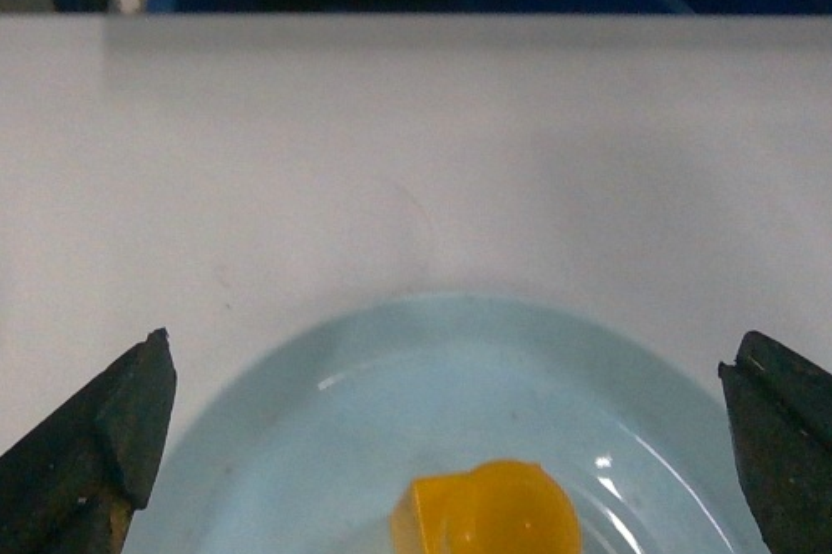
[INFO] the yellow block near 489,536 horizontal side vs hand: right
